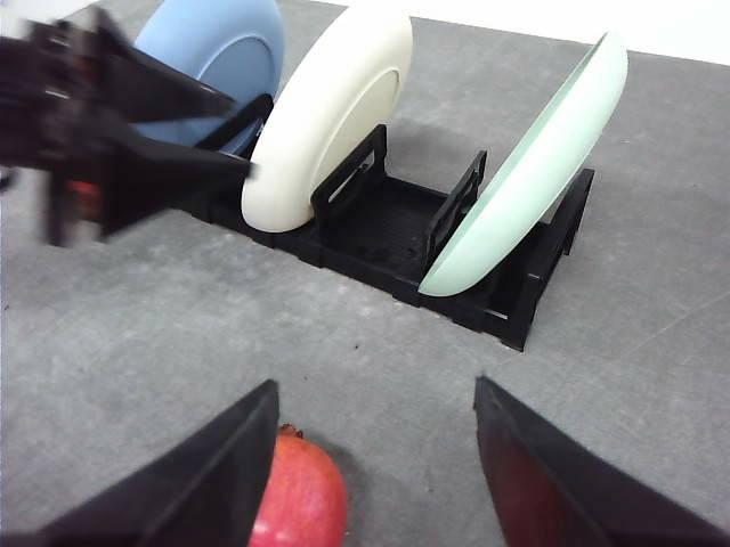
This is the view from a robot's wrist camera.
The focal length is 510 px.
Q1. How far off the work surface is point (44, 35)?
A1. About 21.8cm.

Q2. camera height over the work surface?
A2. About 31.9cm.

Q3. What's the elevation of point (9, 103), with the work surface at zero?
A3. About 20.2cm.

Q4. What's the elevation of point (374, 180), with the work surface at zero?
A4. About 2.1cm.

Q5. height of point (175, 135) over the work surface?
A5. About 10.1cm.

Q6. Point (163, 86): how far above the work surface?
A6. About 17.1cm.

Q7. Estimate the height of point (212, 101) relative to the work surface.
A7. About 15.2cm.

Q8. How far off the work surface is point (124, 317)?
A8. About 0.0cm.

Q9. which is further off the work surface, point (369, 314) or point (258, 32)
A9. Point (258, 32).

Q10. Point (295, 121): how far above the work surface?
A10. About 15.0cm.

